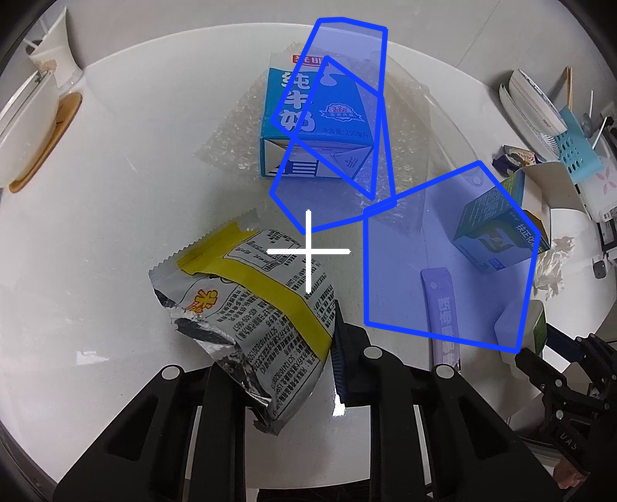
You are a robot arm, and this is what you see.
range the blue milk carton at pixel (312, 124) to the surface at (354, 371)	12 centimeters
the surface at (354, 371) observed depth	7 centimeters
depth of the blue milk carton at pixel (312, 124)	12 centimeters
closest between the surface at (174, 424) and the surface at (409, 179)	the surface at (174, 424)
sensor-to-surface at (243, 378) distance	6 centimeters
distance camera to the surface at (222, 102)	17 centimeters
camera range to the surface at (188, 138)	16 centimeters
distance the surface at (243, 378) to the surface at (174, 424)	3 centimeters
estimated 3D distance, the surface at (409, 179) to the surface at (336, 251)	9 centimeters
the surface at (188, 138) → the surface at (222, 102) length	5 centimeters
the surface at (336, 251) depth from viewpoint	15 centimeters
